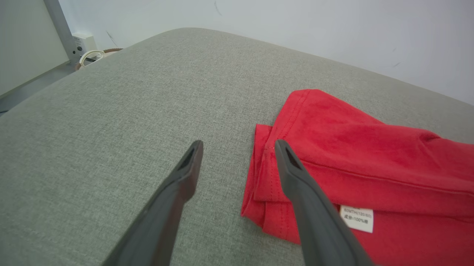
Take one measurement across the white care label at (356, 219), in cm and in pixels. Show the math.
True span ~ 1.5 cm
Opposite edges: (355, 228), (358, 208)
Span in the image = sqrt((358 - 355)**2 + (228 - 208)**2) = 20 px
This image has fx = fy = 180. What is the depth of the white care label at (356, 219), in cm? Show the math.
Depth = focal length * true span / span in the image = 180 * 1.5 / 20 = 13.5 cm
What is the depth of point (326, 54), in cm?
53.1
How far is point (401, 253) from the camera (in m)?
0.119
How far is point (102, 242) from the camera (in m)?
0.115
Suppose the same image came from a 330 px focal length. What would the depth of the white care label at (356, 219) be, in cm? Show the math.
Depth = focal length * true span / span in the image = 330 * 1.5 / 20 = 24.8 cm
